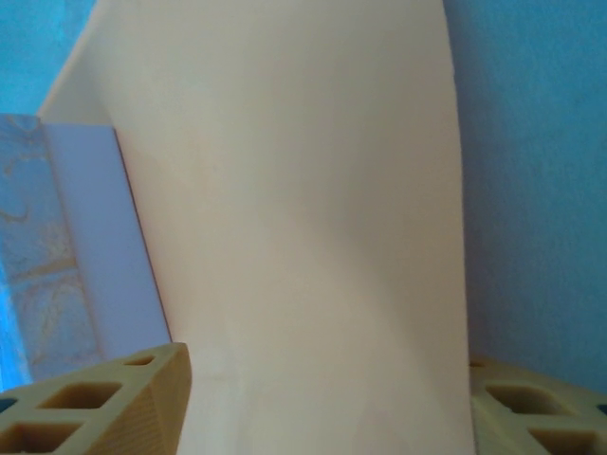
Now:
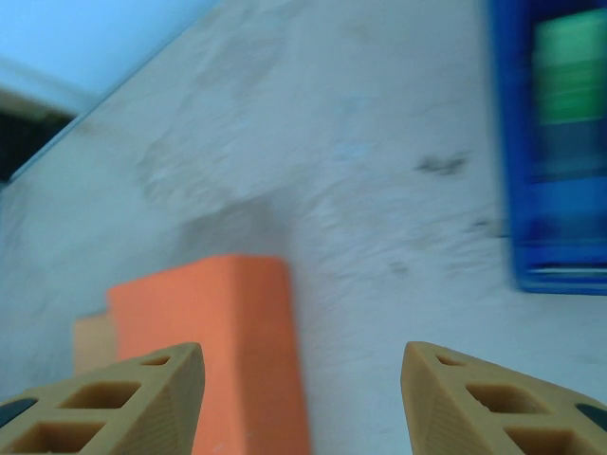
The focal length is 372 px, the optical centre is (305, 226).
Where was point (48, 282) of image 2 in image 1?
out of view
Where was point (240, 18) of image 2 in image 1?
out of view
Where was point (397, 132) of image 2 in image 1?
out of view
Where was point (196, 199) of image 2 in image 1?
out of view
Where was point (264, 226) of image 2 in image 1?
out of view
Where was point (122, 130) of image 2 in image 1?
out of view
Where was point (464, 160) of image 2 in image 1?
out of view
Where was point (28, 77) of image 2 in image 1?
out of view
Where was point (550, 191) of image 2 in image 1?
out of view
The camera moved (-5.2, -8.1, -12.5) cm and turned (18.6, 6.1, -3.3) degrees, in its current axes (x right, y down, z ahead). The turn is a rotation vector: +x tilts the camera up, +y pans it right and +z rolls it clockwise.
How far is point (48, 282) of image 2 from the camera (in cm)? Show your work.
In image 1: out of view, so can't triangulate
Depth by eye: about 54.8 cm
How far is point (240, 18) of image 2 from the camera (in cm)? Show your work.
In image 1: out of view, so can't triangulate
Depth by eye: about 38.0 cm
